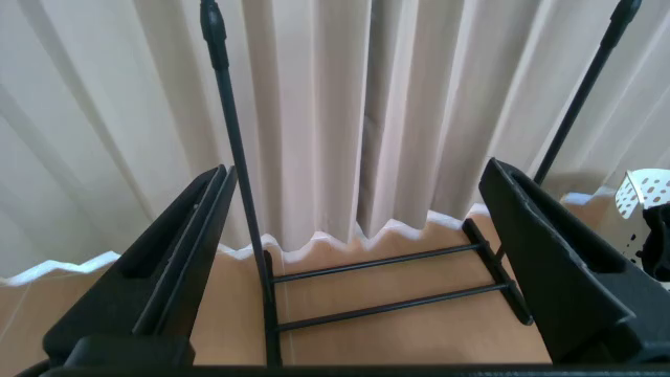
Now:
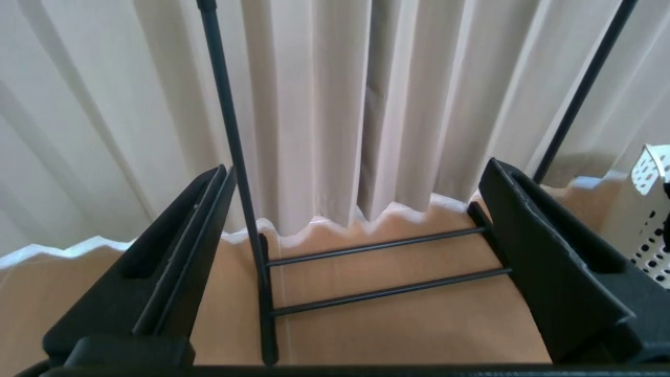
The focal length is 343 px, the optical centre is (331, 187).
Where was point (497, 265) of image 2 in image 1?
[491, 281]
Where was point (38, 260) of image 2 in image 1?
[54, 275]
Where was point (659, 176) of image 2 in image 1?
[638, 202]
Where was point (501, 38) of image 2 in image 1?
[493, 71]
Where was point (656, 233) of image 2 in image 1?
[637, 254]
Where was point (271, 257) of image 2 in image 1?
[275, 273]
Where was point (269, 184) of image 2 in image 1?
[274, 206]
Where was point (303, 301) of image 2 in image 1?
[306, 316]
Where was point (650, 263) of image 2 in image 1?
hidden
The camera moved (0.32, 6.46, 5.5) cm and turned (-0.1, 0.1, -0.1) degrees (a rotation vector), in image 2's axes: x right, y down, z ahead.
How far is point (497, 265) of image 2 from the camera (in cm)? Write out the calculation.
In image 1: (491, 281)
Lens distortion: small
Corrected for the turn = (491, 281) rotated by (0.1, -0.1, 0.1) degrees = (490, 281)
Parallax in y = 281 - 265 = 16 px
Pixels from centre = 281 - 187 = 94 px
Depth = (focal length × move down - pixels from centre × move ahead) / parallax = (343 × 6.46 - 94 × 5.5) / 16 = (2215.78 - 517) / 16 = 1698.78 / 16 = 106.2 cm
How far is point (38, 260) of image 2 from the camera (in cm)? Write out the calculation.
In image 1: (54, 275)
Lens distortion: small
Corrected for the turn = (54, 275) rotated by (0.1, -0.1, 0.1) degrees = (53, 274)
Parallax in x = 53 - 38 = 15 px
Pixels from centre = 53 - 331 = -278 px
Depth = (focal length × move right - pixels from centre × move ahead) / parallax = (343 × 0.32 - (-278) × 5.5) / 15 = (109.76 - (-1529)) / 15 = 1638.76 / 15 = 109.3 cm
